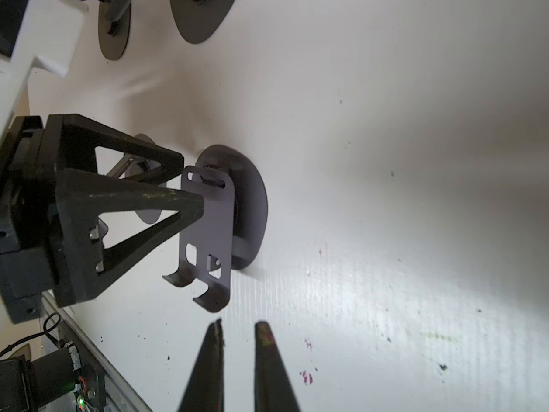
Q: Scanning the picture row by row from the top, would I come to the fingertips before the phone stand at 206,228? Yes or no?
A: No
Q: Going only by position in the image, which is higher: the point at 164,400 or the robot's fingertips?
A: The robot's fingertips
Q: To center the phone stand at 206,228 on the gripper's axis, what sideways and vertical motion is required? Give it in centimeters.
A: Left 2.3 centimeters and down 3.6 centimeters
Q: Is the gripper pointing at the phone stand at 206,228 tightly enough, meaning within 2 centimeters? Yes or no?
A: No
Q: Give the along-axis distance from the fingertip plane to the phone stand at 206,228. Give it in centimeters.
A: 10.8 centimeters
